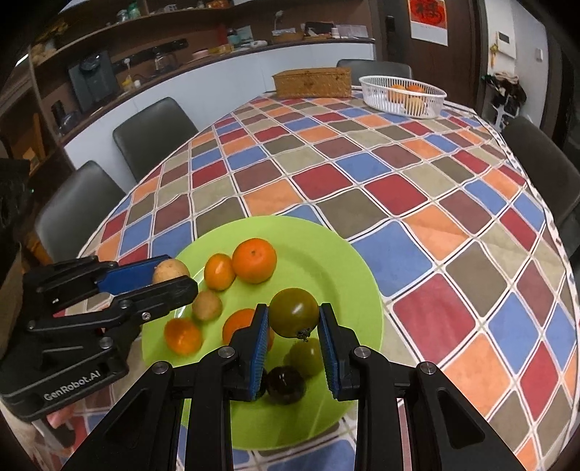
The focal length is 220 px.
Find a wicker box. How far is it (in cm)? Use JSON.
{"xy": [331, 82], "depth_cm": 55.7}
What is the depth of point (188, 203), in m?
0.326
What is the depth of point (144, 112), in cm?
69.5
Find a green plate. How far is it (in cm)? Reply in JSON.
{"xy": [319, 262], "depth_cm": 20.3}
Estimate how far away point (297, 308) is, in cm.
10.9
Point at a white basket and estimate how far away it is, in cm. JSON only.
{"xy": [379, 94], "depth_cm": 44.6}
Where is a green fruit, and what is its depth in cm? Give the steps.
Pixel: (293, 311)
Edge pixels: (268, 311), (319, 314)
Apparent size = √((319 - 268)² + (314 - 311)²) = 51 px
Real size ≈ 2.6 cm
Distance from the camera = focal length × real size / apparent size = 220 × 2.6 / 51 = 11.2 cm
